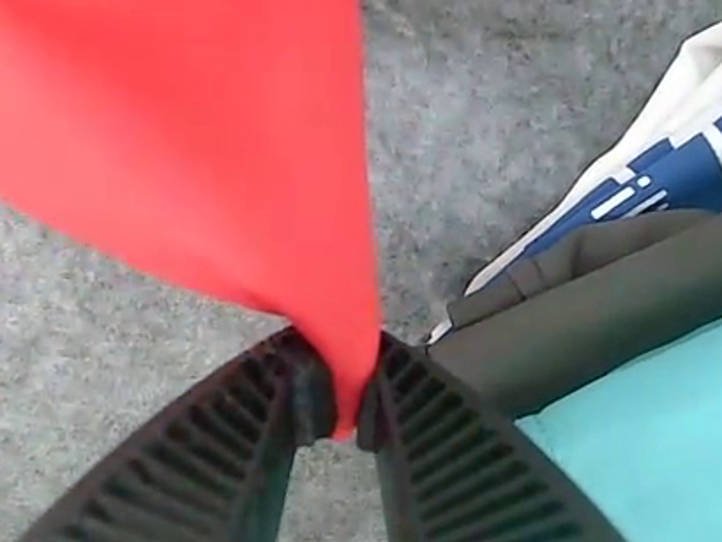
Operator: Next: depth of pixel (258, 322) minus depth of pixel (89, 500).
Robot: about 16.3 cm
